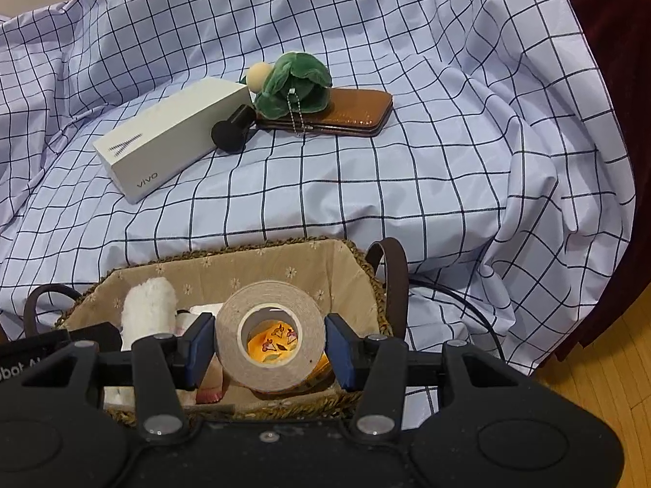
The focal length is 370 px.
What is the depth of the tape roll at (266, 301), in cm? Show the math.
Physical span ≈ 4.1 cm
Opposite edges: (270, 280), (270, 392)
Apparent span = 392 − 280 = 112 px
Distance from the camera = focal length × physical span ÷ apparent span = 370 × 4.1 ÷ 112 = 13.5 cm
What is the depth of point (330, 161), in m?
0.328
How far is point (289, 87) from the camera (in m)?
0.348
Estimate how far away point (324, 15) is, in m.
0.499
